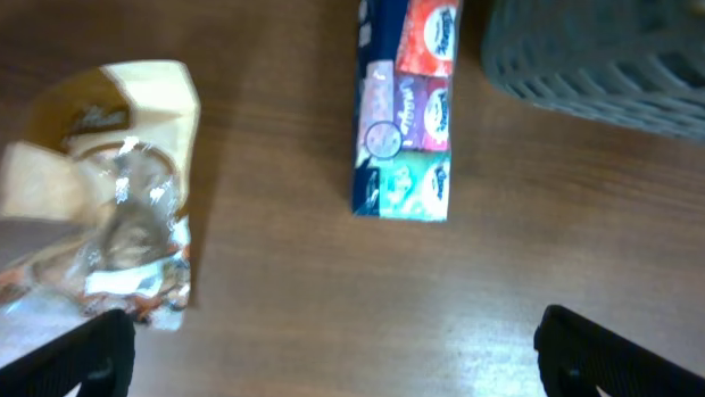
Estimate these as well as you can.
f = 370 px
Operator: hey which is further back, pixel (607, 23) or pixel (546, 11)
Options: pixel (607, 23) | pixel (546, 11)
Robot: pixel (546, 11)
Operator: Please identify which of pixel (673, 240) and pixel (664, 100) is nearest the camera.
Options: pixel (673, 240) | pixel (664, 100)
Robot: pixel (664, 100)
